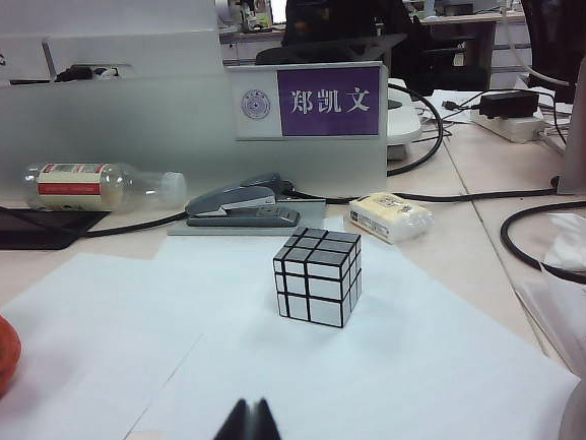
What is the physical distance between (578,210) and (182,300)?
44.4 centimetres

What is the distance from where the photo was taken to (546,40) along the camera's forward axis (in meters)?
0.676

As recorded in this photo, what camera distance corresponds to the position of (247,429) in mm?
84

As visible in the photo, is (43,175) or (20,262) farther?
(43,175)

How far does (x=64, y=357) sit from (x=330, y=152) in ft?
1.208

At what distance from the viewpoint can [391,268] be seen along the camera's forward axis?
0.442 metres

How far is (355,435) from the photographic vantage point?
0.278 m

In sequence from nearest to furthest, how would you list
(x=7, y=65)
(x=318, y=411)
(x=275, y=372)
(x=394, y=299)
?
(x=318, y=411) < (x=275, y=372) < (x=394, y=299) < (x=7, y=65)

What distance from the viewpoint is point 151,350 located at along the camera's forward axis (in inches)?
14.36

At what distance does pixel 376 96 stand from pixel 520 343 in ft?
1.041

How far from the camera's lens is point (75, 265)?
499 mm

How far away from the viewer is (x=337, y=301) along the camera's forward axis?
1.178 feet

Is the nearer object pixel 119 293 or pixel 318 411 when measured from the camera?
pixel 318 411

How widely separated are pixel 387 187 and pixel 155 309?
35.6 cm

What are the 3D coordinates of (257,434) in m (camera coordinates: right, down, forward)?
(-0.006, 0.038, 0.082)

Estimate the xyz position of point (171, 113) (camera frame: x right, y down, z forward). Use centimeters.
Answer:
(-15.6, -13.7, 59.6)

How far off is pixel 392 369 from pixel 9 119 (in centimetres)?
61.0

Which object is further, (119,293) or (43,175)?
(43,175)

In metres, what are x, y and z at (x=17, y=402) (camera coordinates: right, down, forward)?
(-0.194, 0.129, 0.325)

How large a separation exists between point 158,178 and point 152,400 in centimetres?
34.1

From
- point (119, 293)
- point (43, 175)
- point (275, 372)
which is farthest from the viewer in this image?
point (43, 175)

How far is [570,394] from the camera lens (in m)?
0.292

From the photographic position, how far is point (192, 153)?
618mm
